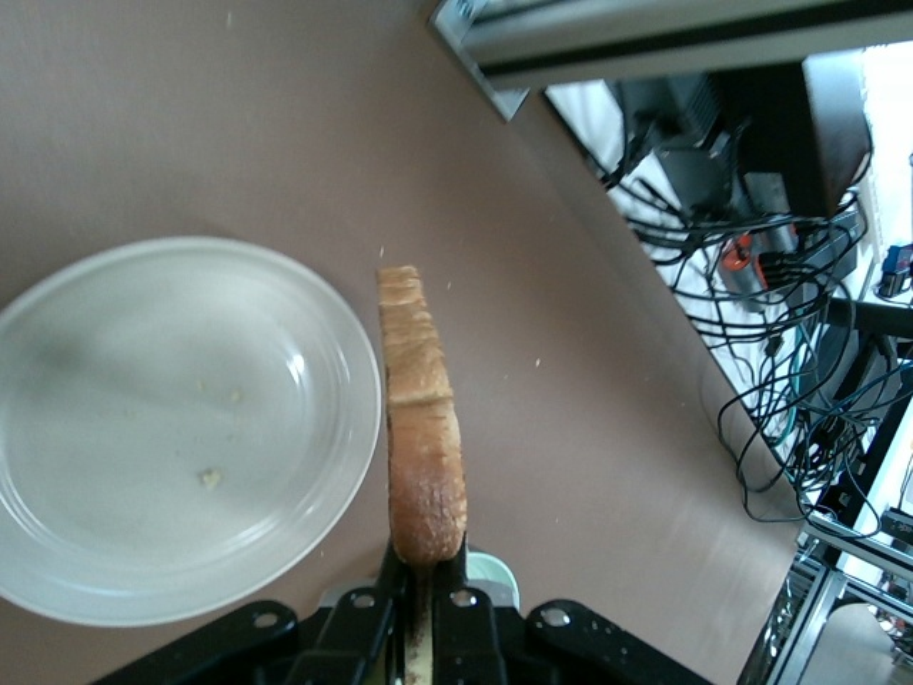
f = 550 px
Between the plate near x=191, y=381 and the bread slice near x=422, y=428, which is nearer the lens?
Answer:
bread slice
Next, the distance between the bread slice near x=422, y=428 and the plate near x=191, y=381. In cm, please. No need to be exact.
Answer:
20
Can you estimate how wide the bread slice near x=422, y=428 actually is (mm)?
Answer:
16
